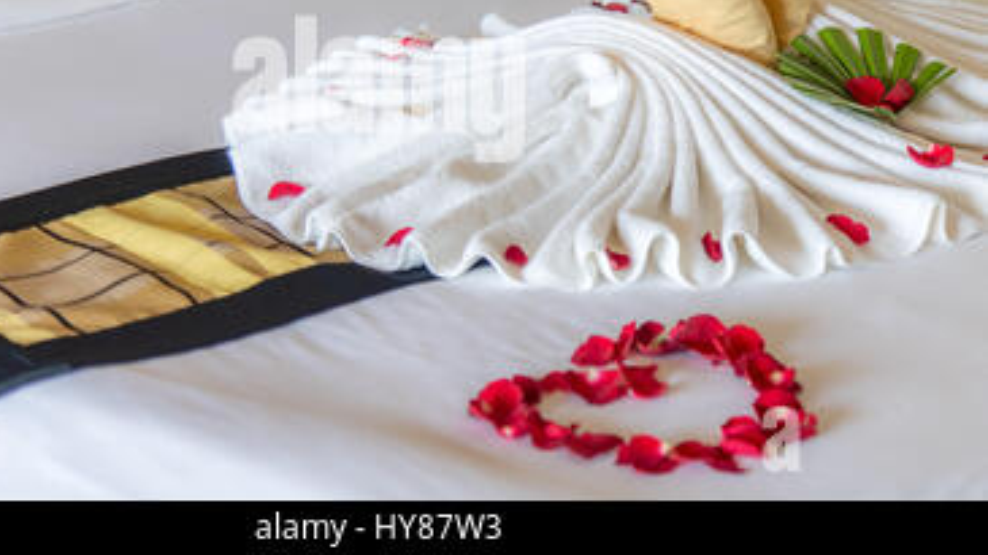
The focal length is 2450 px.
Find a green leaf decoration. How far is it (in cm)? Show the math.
Location: (862, 71)
Edges: (778, 60), (940, 85)
Size in the image = √((940 - 778)² + (85 - 60)²) = 164 px
Real size ≈ 14.2 cm
Distance = focal length · real size / size in the image = 2450 · 14.2 / 164 = 212.1 cm
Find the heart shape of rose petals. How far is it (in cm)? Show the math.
Location: (645, 383)
Edges: (469, 404), (799, 391)
Size in the image = √((799 - 469)² + (404 - 391)²) = 330 px
Real size ≈ 23.6 cm
Distance = focal length · real size / size in the image = 2450 · 23.6 / 330 = 175.2 cm
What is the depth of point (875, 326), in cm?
184.2
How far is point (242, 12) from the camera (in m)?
2.60
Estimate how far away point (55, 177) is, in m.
2.19
